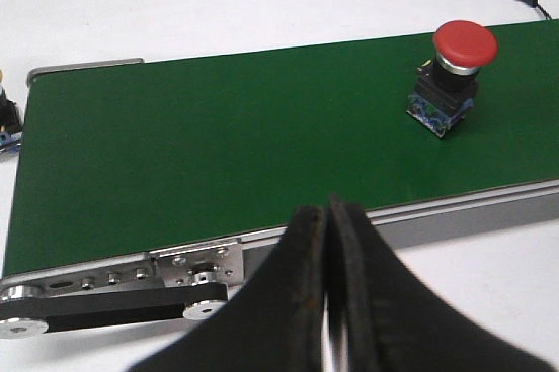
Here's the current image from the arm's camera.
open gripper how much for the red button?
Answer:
3.6cm
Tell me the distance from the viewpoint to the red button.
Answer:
29.1cm
